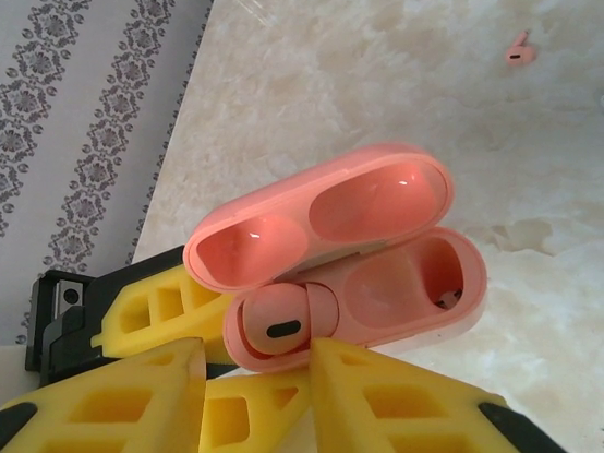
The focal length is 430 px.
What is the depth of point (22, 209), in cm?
61.0
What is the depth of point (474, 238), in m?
0.35
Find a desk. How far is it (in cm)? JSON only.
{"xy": [375, 49], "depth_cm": 47.1}
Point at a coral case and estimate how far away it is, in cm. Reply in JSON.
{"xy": [402, 295], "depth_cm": 9.5}
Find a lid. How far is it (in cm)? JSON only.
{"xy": [326, 202], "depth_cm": 9.0}
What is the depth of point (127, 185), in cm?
72.4
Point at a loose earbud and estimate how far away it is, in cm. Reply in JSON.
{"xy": [517, 52], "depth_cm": 35.9}
